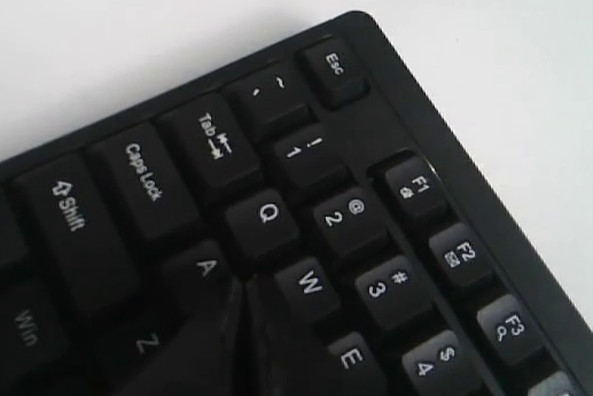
- Gripper needs to face the keyboard at [303, 165]. What's the shift across and up/down (millimeters)?
- Right 16mm and up 30mm
- Checking: how far is the keyboard at [303, 165] from my camera right now (millimeters)?
- 139mm
